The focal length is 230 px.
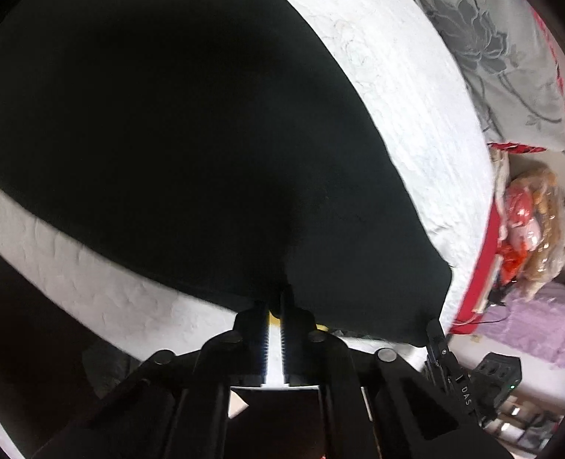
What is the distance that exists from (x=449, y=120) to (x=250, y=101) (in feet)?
0.877

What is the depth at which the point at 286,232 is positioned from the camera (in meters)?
0.126

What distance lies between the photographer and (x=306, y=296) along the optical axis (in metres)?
0.142

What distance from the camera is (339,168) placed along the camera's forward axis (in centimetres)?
13.4

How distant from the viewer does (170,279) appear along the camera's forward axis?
103 millimetres

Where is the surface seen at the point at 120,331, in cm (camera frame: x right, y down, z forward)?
(-9.9, 6.2, 10.4)

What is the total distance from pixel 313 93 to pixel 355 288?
13.5 centimetres

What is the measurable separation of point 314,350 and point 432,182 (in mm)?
219

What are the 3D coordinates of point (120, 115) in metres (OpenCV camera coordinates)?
(-0.073, -0.052, 0.075)

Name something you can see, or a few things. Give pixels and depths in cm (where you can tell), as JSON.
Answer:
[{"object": "yellow label", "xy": [323, 327]}, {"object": "white quilted bed", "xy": [414, 111], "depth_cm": 16.8}, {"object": "purple cover", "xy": [544, 330]}]

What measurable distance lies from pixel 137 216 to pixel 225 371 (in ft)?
0.248

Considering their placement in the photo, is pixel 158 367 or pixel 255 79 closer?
pixel 158 367

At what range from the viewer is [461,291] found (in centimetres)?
34.5

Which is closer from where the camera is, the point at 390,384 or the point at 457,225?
the point at 390,384

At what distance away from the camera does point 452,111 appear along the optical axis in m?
0.216

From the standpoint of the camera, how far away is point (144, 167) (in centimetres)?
8.6

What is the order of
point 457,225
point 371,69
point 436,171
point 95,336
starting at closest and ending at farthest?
point 95,336
point 371,69
point 436,171
point 457,225

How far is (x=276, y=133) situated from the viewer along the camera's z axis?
111 millimetres
